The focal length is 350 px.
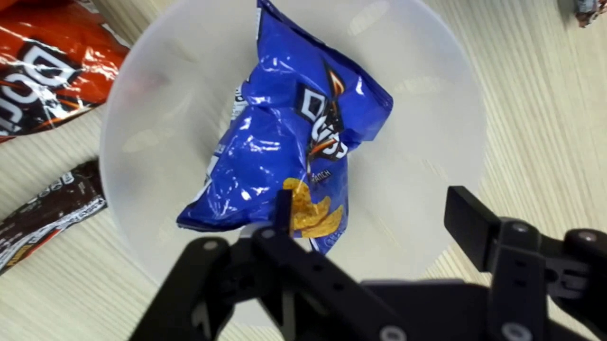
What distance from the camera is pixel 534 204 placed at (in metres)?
0.331

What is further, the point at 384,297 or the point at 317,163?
the point at 317,163

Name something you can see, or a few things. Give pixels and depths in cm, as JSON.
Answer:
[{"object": "dark brown wrapper", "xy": [51, 209], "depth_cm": 23.4}, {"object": "red chip bag", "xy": [51, 61], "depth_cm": 17.7}, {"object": "translucent white bowl", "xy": [427, 141], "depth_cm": 24.2}, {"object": "blue chip bag", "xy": [284, 122], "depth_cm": 16.8}]

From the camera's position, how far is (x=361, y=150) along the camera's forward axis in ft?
0.919

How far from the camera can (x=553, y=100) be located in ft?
0.954

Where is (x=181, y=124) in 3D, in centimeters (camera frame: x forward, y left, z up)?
(21.9, 7.8, 2.9)

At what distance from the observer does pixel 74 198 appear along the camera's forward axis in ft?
0.773

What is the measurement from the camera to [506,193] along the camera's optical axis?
1.049 ft

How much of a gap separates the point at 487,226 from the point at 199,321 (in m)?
0.104

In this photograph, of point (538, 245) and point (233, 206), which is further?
point (233, 206)

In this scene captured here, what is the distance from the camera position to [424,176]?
10.04 inches

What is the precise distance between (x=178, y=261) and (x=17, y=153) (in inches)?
8.48

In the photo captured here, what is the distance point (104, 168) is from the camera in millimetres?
167

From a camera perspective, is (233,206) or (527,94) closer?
(233,206)

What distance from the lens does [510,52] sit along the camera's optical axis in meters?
0.268

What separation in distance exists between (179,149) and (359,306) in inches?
7.03

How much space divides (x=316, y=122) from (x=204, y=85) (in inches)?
3.59

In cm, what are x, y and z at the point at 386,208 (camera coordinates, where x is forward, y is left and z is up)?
(28.2, -6.6, -3.1)
